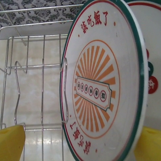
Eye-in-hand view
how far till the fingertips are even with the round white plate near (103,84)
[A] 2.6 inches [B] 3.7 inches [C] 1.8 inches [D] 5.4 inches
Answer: C
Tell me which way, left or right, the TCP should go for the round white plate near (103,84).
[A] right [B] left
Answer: A
